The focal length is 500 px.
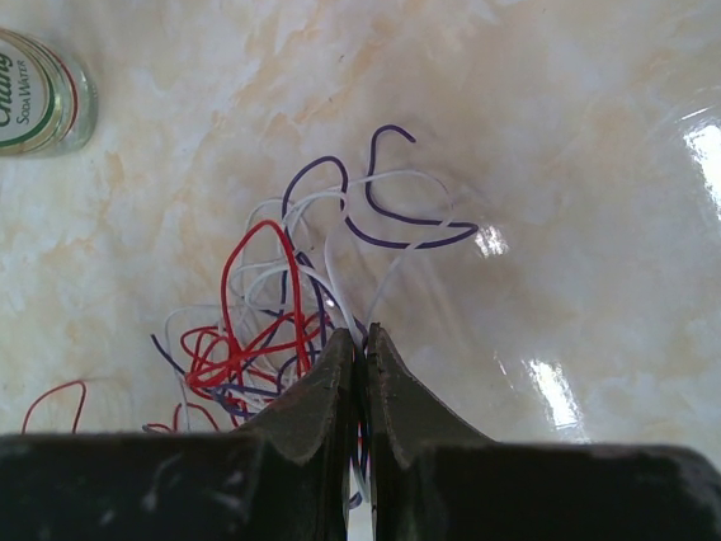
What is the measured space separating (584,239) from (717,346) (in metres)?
0.056

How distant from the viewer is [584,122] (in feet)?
0.562

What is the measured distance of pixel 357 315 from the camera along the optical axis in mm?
224

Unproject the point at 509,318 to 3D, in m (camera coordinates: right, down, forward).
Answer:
(0.059, 0.019, 0.194)

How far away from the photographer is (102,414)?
1.040 ft

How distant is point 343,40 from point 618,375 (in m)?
0.171

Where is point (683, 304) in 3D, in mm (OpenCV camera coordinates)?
(111, 12, 166)

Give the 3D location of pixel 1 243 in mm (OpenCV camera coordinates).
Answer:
(-239, -18, 336)

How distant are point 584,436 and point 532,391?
25mm

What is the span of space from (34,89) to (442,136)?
0.644 feet

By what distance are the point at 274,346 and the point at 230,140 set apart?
0.334ft

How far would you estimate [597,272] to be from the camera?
6.96 inches

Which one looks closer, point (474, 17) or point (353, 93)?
point (474, 17)

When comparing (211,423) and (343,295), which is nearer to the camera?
(343,295)

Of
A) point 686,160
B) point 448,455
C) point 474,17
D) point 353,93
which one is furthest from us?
point 353,93

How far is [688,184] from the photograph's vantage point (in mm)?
160

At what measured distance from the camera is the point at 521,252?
188mm

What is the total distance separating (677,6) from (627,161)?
0.050 m

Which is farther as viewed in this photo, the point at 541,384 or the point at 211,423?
the point at 211,423

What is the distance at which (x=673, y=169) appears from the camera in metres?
0.162

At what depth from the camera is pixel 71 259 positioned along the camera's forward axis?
30.7cm

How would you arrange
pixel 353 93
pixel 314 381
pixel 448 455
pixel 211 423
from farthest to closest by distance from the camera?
pixel 211 423, pixel 353 93, pixel 314 381, pixel 448 455

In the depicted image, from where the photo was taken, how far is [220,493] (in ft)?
0.103
